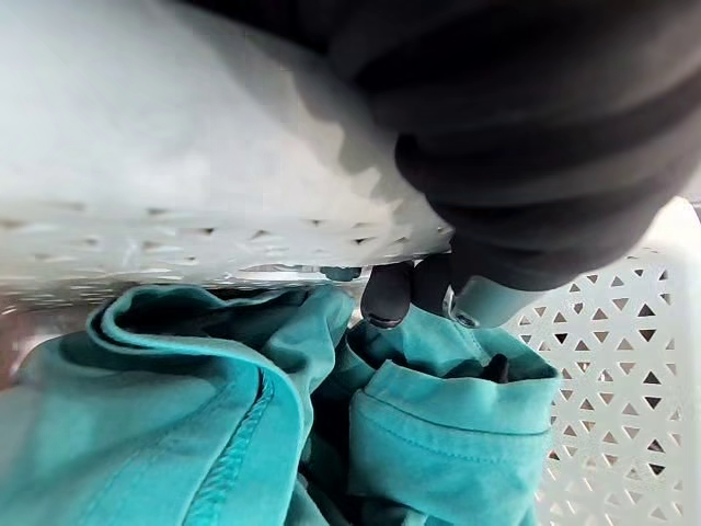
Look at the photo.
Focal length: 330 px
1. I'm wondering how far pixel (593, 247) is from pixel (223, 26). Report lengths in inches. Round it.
Roughly 3 inches in a straight line.
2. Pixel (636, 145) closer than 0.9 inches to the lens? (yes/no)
No
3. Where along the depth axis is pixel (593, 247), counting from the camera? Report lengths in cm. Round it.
Roughly 7 centimeters from the viewpoint.
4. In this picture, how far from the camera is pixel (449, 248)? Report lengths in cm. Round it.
It's roughly 11 centimeters from the lens.
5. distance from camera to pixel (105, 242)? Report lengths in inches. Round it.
The depth is 3 inches.
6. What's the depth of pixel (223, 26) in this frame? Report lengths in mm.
Close to 41 millimeters.
